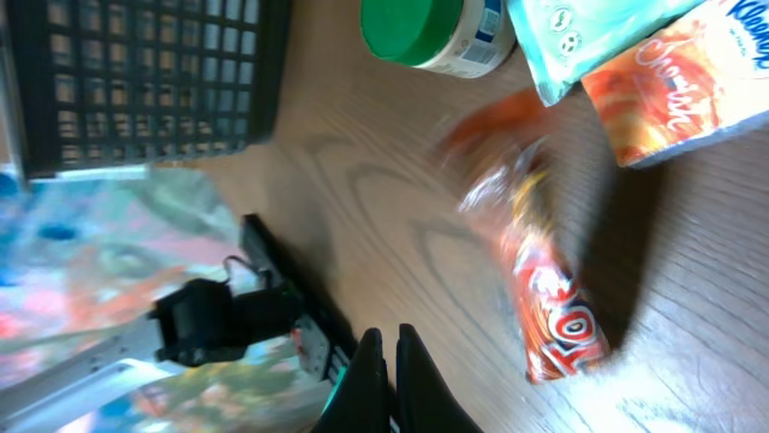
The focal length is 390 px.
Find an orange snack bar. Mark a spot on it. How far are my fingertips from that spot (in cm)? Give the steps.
Where the fingertips would meet: at (380, 358), depth ≈ 9.5 cm
Orange snack bar: at (681, 85), depth ≈ 16.4 cm
Forward = object depth − fingertip depth = 16.4 − 9.5 = 6.9 cm
Right of the fingertips ≈ 12.8 cm
Down from the fingertips ≈ -9.0 cm
Straight-line distance = √(forward² + right² + down²) = √(6.9² + 12.8² + (-9.0)²) = 17.1 cm
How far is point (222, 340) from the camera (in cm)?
41.8
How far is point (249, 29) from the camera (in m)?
0.46
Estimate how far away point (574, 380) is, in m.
0.24
